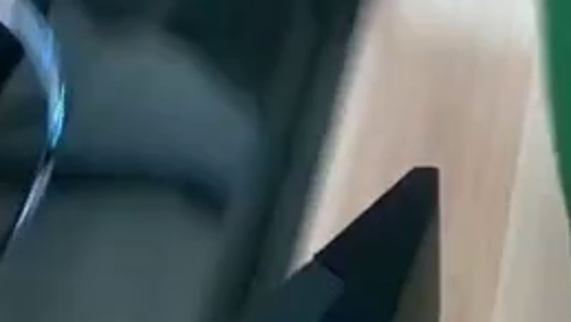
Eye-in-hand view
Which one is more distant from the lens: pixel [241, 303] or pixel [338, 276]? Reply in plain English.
The farther one is pixel [241, 303].
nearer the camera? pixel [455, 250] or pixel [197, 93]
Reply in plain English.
Pixel [455, 250] is closer.
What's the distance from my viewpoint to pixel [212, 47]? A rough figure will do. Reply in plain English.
Depth: 0.23m.
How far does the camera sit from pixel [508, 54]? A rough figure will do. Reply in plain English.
It's 0.20m away.
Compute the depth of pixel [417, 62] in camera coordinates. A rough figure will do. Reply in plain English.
The camera is 0.21m from pixel [417, 62].
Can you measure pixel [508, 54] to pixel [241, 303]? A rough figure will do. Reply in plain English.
Just about 0.10m.
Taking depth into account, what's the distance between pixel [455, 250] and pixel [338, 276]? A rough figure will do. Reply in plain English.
Looks like 0.13m.
